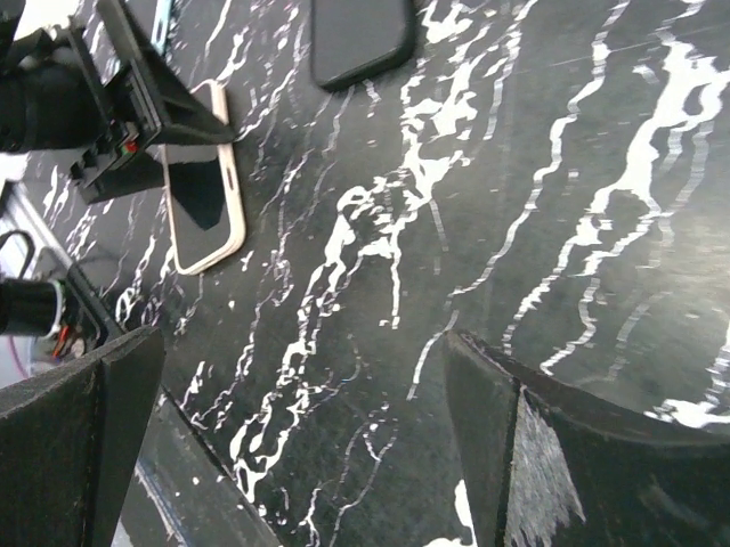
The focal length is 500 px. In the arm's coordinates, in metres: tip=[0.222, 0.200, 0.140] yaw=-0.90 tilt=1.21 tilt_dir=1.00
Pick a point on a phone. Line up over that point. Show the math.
Phone: pixel (362, 29)
Where the gripper would land: (473, 354)
Error right in the image ≈ -0.048 m
Error up in the image ≈ 0.199 m
Image right, in the arm's axes = (cos(yaw), sin(yaw)) = (cos(-0.90), sin(-0.90)) = (0.622, -0.783)
Image up, in the arm's axes = (-sin(yaw), cos(yaw)) = (0.783, 0.622)
Move = error right × image right + error up × image up = -0.048 × (0.622, -0.783) + 0.199 × (0.783, 0.622) = (0.126, 0.161) m
Goal = tip + move = (0.222, 0.200) + (0.126, 0.161) = (0.348, 0.361) m
Length of the move = √(0.126² + 0.161²) = 0.204 m
Lined up before moving (within 0.02 m)? 0.204 ≥ 0.02, so no
